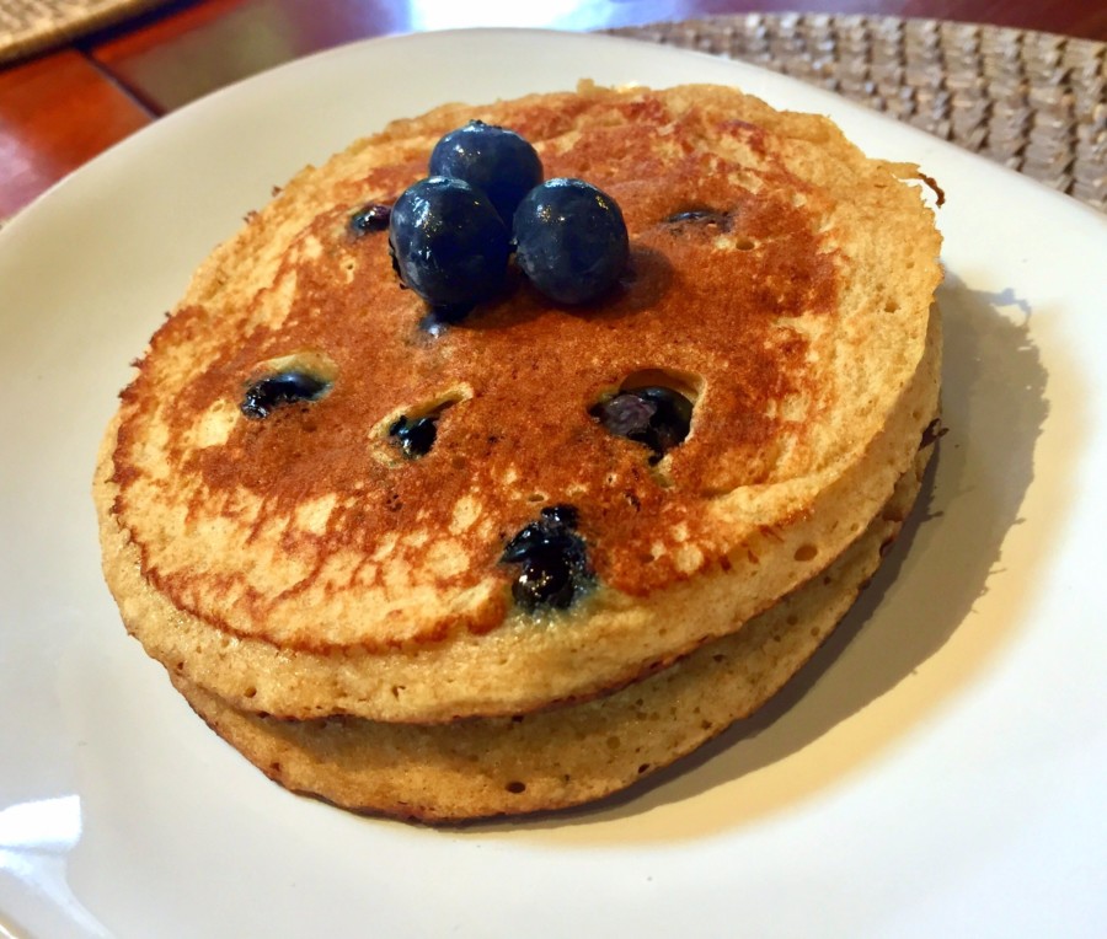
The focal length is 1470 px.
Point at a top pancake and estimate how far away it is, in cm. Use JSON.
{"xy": [515, 430], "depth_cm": 18.0}
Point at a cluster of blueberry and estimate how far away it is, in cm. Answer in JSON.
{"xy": [502, 224], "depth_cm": 18.9}
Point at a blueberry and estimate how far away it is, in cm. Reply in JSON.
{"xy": [448, 242], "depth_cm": 18.4}
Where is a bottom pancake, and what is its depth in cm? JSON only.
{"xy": [559, 734], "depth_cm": 17.2}
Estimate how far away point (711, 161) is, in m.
0.21
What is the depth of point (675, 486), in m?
0.17
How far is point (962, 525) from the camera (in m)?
0.19
